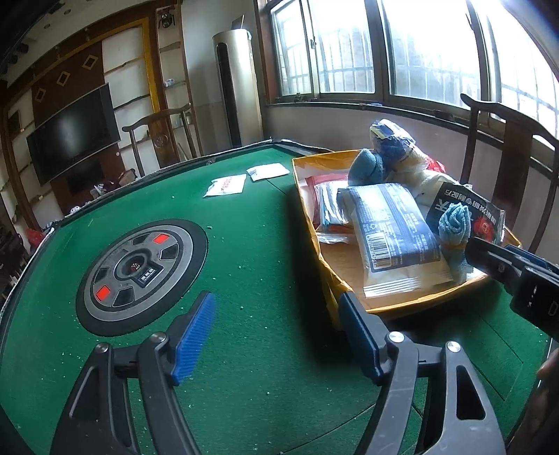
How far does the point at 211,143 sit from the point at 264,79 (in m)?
0.900

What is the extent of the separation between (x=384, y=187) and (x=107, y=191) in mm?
2437

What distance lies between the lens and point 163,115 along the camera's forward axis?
101.9cm

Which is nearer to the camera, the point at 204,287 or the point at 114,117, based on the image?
the point at 204,287

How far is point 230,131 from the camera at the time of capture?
6.163ft

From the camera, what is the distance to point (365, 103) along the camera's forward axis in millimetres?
1003

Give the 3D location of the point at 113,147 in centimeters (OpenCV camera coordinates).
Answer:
(-171.2, -95.4, 164.2)

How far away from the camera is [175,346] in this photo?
0.067 metres

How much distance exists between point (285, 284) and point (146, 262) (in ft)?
0.625

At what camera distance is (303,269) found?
0.708ft

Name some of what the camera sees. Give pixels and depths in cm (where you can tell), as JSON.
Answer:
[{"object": "table", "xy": [245, 245], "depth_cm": 25.9}, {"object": "black snack bag", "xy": [485, 213]}, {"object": "round grey-and-black console", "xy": [139, 268], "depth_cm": 24.2}, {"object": "blue wipes pack", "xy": [394, 227], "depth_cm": 16.8}, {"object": "light blue rolled cloth", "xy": [454, 221], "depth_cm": 13.0}, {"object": "yellow cardboard tray", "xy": [307, 210]}]

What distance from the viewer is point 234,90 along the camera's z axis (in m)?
1.596

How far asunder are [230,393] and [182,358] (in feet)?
0.292

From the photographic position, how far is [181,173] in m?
0.563

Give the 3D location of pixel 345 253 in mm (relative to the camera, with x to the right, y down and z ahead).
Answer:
(61, 13, 185)

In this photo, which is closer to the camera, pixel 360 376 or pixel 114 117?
pixel 360 376

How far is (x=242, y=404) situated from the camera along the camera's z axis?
11.6cm
